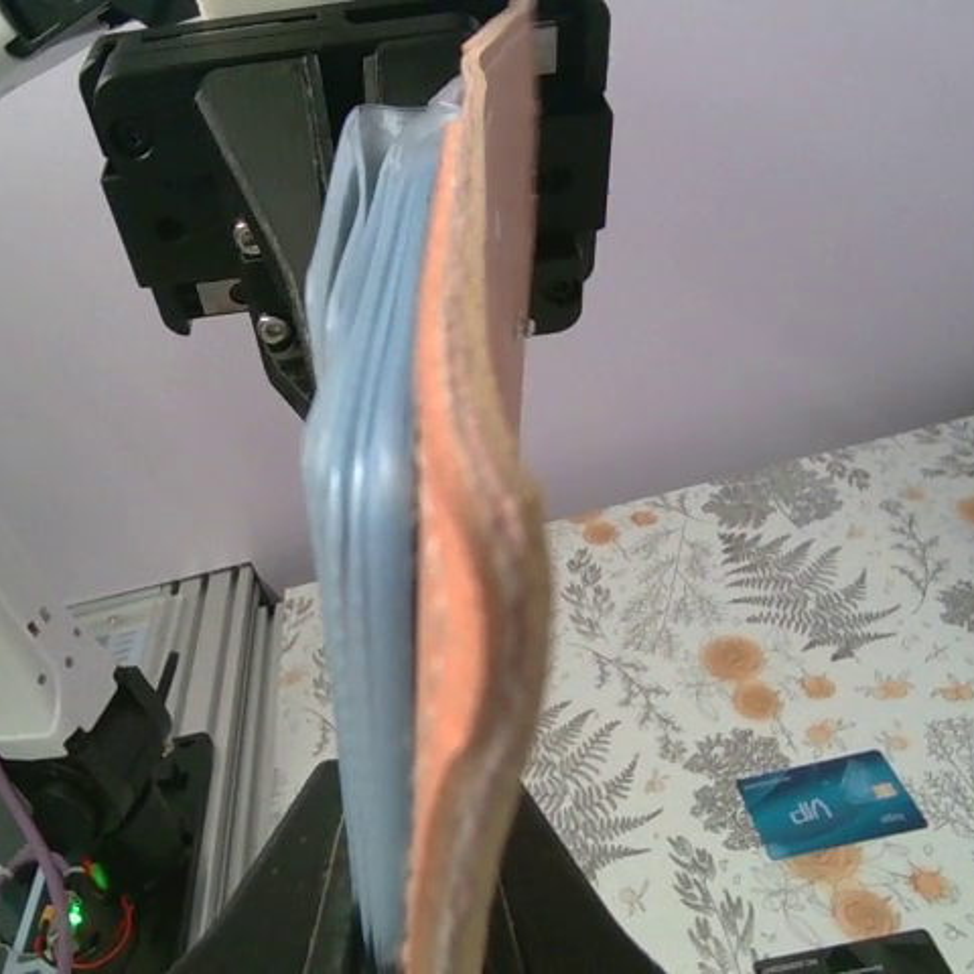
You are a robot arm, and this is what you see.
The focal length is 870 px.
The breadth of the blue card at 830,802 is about 0.048 m.
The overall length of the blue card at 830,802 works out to 0.084 m.
